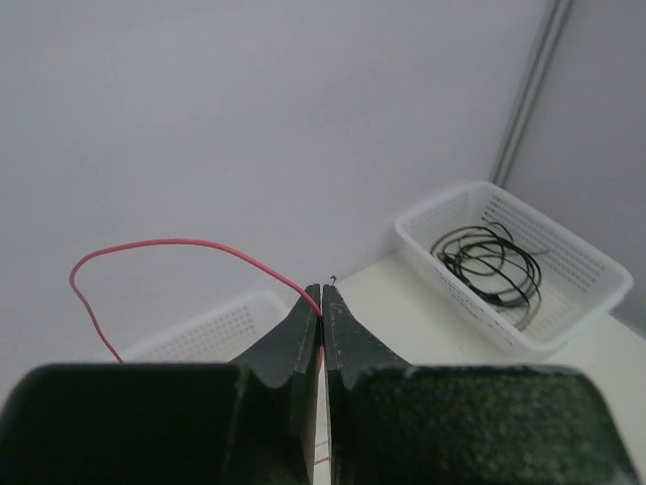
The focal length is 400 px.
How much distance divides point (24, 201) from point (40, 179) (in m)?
0.028

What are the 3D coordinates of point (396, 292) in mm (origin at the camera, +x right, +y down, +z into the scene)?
(138, 86, 778)

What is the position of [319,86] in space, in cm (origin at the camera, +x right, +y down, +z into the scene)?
(-0.8, -20.4, 49.6)

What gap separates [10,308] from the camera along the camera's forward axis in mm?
442

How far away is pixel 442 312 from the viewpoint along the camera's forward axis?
2.437 feet

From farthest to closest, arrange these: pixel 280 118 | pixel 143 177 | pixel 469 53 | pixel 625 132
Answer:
pixel 625 132 → pixel 469 53 → pixel 280 118 → pixel 143 177

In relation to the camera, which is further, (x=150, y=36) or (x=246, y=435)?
(x=150, y=36)

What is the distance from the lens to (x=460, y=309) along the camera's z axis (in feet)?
2.348

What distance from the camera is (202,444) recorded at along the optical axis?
30 mm

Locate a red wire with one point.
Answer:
(172,241)

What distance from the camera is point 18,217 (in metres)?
0.391

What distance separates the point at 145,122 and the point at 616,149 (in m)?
0.740

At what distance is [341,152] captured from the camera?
1.922 feet

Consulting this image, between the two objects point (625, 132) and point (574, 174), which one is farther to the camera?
point (574, 174)

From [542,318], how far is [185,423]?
0.813 metres

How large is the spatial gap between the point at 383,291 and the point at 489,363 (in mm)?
228

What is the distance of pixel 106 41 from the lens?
34.6 cm

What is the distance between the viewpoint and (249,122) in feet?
1.549
